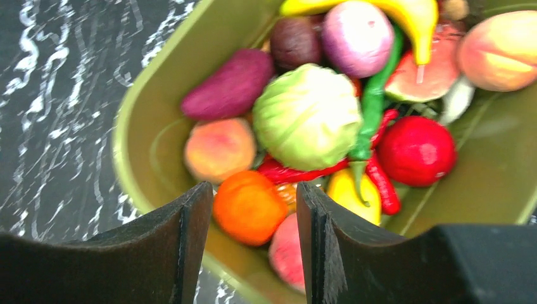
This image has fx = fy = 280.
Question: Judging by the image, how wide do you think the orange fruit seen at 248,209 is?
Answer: About 6.5 cm across.

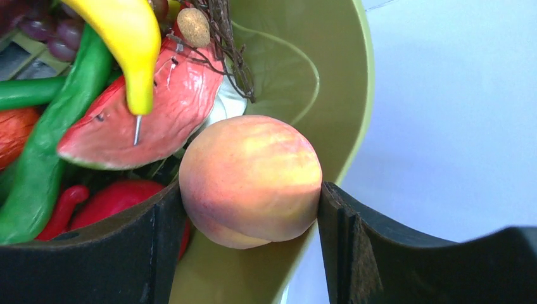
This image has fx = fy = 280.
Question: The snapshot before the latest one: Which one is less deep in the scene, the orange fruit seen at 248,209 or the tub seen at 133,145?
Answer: Pretty sure it's the tub.

